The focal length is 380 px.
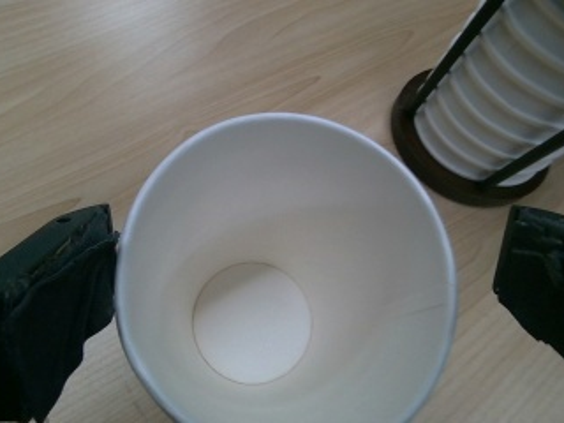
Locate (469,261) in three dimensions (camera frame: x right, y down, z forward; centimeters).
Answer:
(11.0, 3.0, 23.0)

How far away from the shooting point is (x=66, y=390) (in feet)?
0.549

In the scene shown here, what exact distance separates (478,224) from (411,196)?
0.554 ft

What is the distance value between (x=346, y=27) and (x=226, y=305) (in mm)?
232

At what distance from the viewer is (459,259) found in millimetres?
229

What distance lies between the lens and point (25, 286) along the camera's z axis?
0.059m

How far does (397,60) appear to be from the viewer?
0.958ft

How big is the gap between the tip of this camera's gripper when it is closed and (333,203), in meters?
0.021

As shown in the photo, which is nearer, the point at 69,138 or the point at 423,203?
the point at 423,203

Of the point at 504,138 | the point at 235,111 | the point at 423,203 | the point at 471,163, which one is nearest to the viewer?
the point at 423,203

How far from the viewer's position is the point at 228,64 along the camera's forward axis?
0.262 m

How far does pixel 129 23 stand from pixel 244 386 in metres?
0.247

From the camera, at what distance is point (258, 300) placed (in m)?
0.195

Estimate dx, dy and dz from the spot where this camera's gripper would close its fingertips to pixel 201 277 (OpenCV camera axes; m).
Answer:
(-0.044, 0.030, 0.071)

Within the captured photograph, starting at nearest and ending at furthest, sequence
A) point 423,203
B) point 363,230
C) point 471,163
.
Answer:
point 423,203 < point 363,230 < point 471,163

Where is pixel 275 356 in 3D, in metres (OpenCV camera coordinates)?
(-0.003, 0.070, 0.185)

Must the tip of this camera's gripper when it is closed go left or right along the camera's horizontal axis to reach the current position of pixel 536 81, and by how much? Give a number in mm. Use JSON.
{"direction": "right", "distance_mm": 107}

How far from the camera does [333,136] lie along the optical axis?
9.8 cm

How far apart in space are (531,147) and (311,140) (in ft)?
0.510

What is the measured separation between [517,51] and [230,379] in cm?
19.6

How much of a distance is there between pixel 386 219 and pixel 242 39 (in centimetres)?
21.5

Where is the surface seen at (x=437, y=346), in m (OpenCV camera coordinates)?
(0.034, 0.030, 0.086)

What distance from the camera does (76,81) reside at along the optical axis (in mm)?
235

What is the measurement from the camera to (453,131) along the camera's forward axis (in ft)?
0.715

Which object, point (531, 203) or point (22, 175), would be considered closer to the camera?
point (22, 175)

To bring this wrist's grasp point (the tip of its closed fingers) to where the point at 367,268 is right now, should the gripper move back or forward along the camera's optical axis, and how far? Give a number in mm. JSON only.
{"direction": "forward", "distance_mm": 20}
